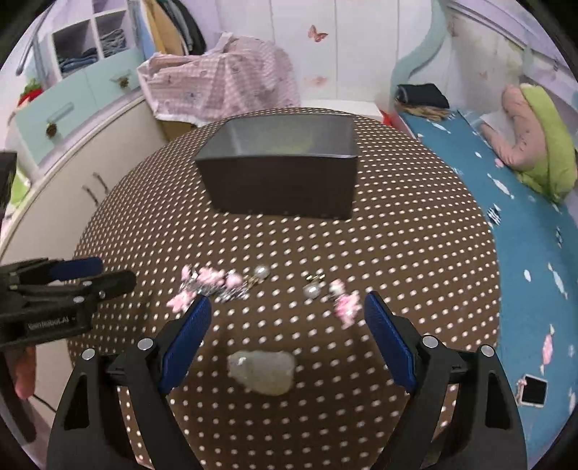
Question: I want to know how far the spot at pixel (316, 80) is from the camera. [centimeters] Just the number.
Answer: 120.7

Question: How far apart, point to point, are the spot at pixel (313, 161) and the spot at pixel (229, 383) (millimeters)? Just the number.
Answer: 171

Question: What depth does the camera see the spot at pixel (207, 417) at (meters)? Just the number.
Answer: 0.111

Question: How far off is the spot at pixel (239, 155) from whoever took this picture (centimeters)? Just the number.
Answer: 16.9

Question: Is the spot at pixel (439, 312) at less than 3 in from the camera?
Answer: Nope.

